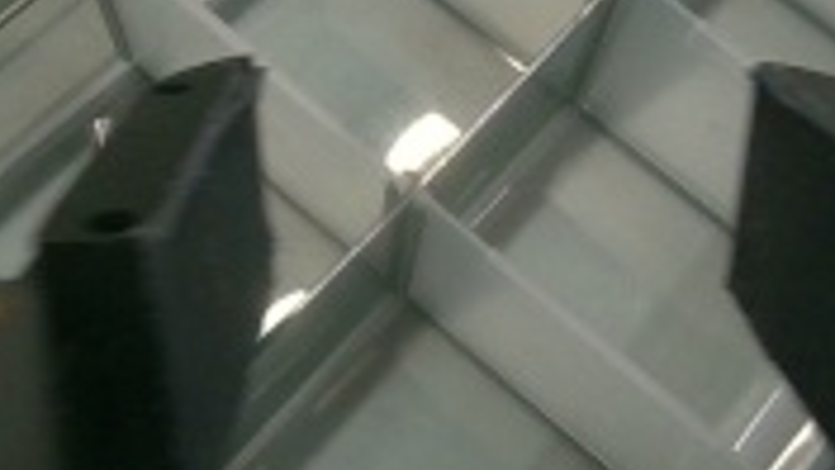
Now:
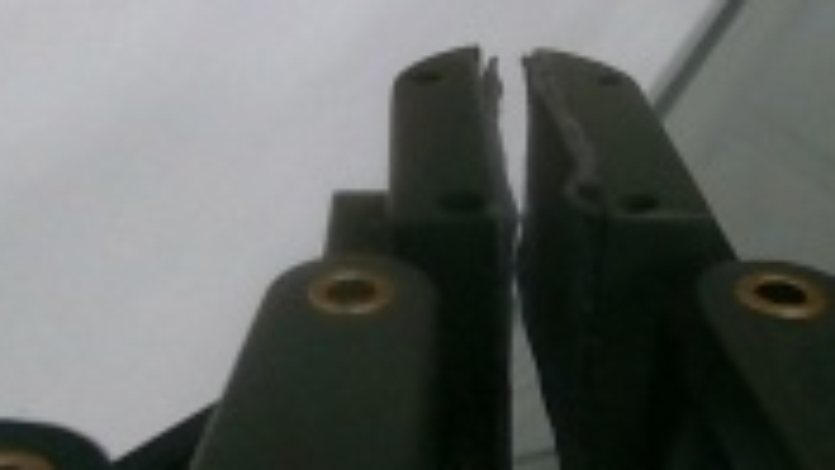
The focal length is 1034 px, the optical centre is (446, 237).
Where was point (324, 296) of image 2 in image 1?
on the gripper
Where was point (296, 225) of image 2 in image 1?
out of view
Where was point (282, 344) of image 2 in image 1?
on the gripper
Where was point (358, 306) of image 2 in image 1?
on the gripper
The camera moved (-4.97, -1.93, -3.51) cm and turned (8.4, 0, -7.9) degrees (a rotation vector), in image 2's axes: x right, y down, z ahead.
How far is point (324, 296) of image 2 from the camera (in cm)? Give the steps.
Match in image 1: it moves with the camera, so can't triangulate
Depth ≈ 8.2 cm
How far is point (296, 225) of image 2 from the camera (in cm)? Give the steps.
Match in image 1: out of view, so can't triangulate
Depth ≈ 22.3 cm
